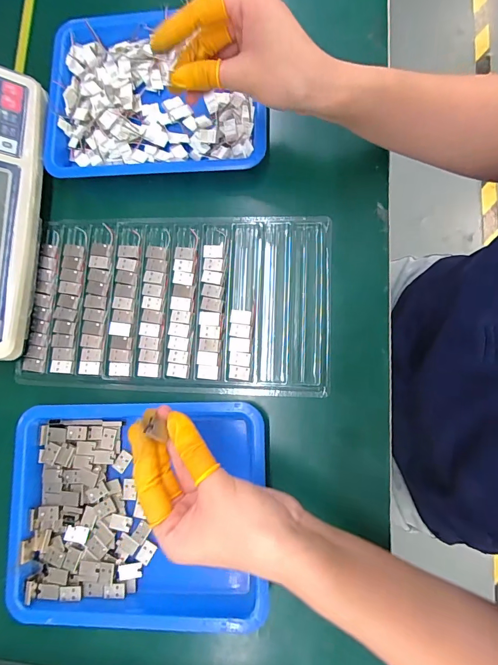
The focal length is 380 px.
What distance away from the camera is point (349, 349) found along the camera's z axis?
1.094 ft

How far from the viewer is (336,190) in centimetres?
37.3

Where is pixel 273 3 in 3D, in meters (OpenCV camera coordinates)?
(0.017, -0.225, 0.256)

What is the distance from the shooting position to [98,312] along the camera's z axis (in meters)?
0.355

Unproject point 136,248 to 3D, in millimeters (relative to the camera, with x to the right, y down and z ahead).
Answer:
(-109, -81, 362)

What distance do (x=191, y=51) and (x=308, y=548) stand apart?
0.360m

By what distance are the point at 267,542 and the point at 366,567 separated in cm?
7.4

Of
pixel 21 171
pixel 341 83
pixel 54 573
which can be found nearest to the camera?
pixel 341 83

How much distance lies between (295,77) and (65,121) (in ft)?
0.790

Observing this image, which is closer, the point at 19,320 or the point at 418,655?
the point at 418,655

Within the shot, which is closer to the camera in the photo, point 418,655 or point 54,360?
point 418,655

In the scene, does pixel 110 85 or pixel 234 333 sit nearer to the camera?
pixel 234 333

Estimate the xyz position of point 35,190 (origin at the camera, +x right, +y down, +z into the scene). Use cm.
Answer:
(-20.4, -13.5, 35.9)

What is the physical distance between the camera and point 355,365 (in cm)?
33.2

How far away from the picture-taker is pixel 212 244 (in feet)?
1.165

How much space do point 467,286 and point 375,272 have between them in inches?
3.21

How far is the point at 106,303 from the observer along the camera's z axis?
1.168ft

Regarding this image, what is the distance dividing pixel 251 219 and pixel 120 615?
354 mm

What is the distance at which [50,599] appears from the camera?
1.026ft

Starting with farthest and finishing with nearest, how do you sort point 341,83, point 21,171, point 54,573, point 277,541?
point 21,171 → point 54,573 → point 341,83 → point 277,541

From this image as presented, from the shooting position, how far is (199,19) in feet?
0.871

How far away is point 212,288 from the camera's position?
1.135ft

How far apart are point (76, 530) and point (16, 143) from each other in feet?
1.167
